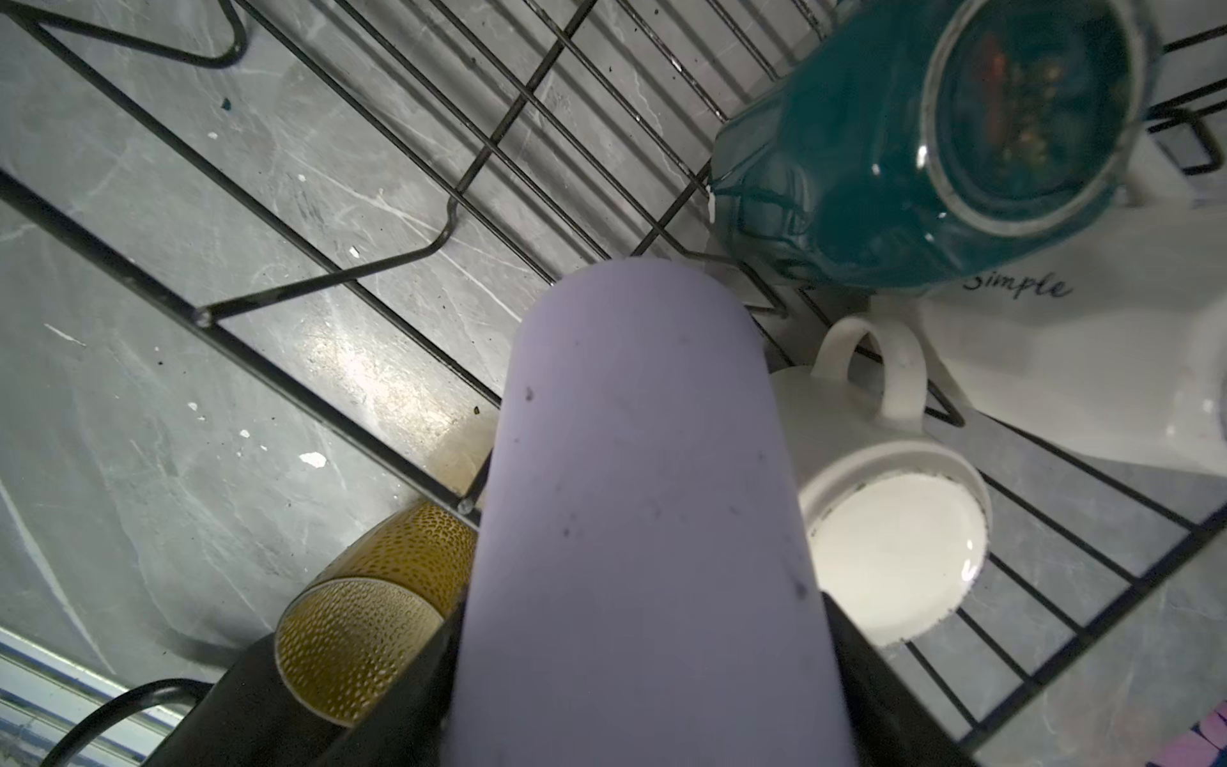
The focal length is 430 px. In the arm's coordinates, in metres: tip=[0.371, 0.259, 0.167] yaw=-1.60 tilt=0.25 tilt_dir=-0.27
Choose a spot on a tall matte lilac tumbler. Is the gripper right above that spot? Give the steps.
Tall matte lilac tumbler: at (709, 600)
Where the gripper would land: (620, 402)
Error right in the image ≈ 0.009 m
Error up in the image ≈ 0.026 m, after correcting for the viewing angle (in raw pixels, the point is below the landing spot)
Image right, in the arm's axes = (cos(yaw), sin(yaw)) = (cos(-1.60), sin(-1.60)) = (-0.029, -1.000)
Image up, in the arm's axes = (-sin(yaw), cos(yaw)) = (1.000, -0.029)
Move = error right · image right + error up · image up = 0.009 · (-0.029, -1.000) + 0.026 · (1.000, -0.029) = (0.026, -0.010) m
Goal = tip + move = (0.371, 0.259) + (0.026, -0.010) = (0.397, 0.249) m
Length of the move = √(0.026² + (-0.010)²) = 0.028 m
Lined up (within 0.02 m)? 0.028 ≥ 0.02, so no
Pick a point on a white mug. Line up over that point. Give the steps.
White mug: at (892, 493)
Where the gripper would land: (620, 402)
Error right in the image ≈ 0.087 m
Error up in the image ≈ 0.002 m
Image right, in the arm's axes = (cos(yaw), sin(yaw)) = (cos(-1.60), sin(-1.60)) = (-0.029, -1.000)
Image up, in the arm's axes = (-sin(yaw), cos(yaw)) = (1.000, -0.029)
Move = error right · image right + error up · image up = 0.087 · (-0.029, -1.000) + 0.002 · (1.000, -0.029) = (-0.001, -0.087) m
Goal = tip + move = (0.371, 0.259) + (-0.001, -0.087) = (0.370, 0.172) m
Length of the move = √((-0.001)² + (-0.087)²) = 0.087 m
Lined up before the move (within 0.02 m)? 0.087 ≥ 0.02, so no
